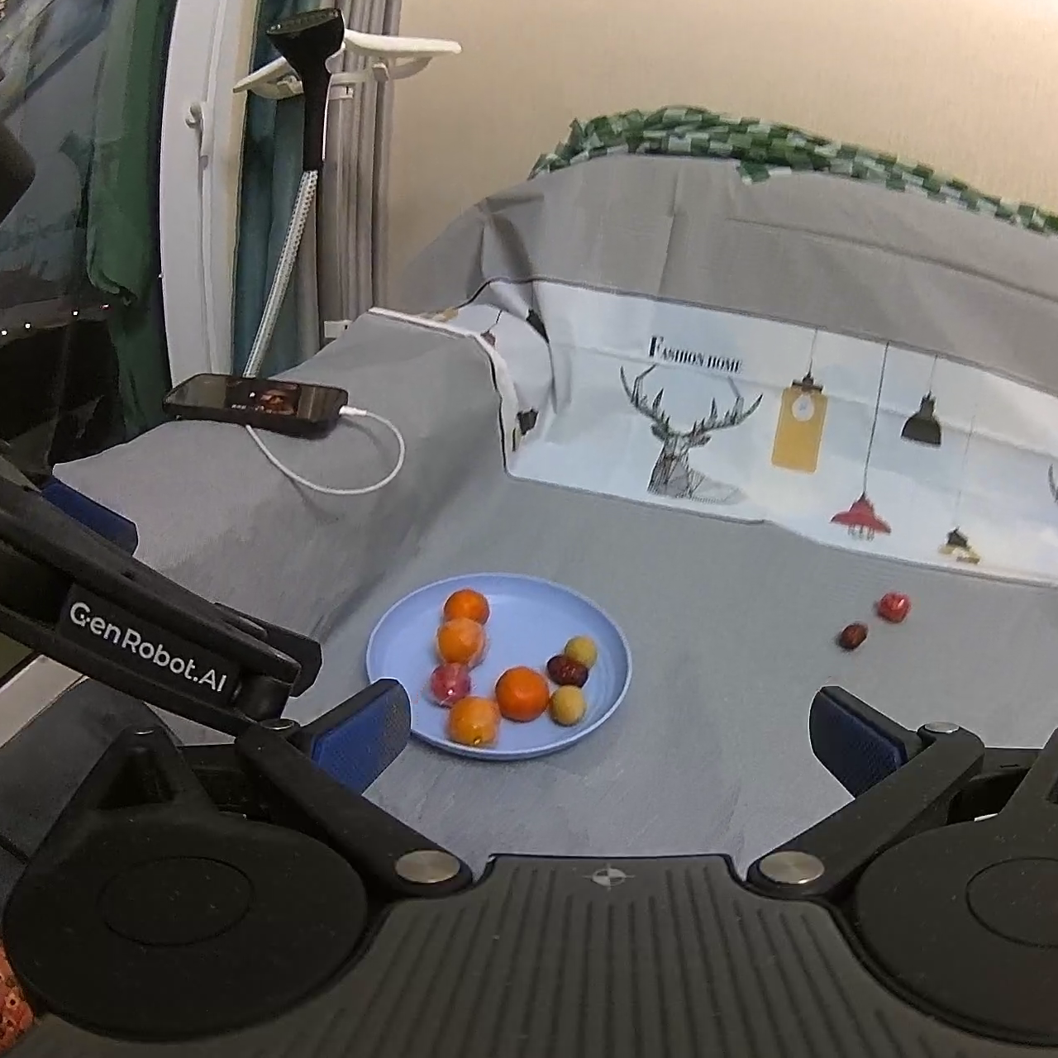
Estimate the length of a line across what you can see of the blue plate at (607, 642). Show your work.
Real size ≈ 19.9 cm
Edge pixels: (365, 650), (629, 683)
Apparent size = √((629 − 365)² + (683 − 650)²) = 266 px
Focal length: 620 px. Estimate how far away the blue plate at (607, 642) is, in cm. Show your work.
Depth = focal length × real size ÷ apparent size = 620 × 19.9 ÷ 266 = 46.4 cm
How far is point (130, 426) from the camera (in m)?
1.32
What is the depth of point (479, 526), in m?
0.65
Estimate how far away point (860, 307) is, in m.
0.72
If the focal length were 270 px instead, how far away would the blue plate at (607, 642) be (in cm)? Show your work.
Depth = focal length × real size ÷ apparent size = 270 × 19.9 ÷ 266 = 20.2 cm
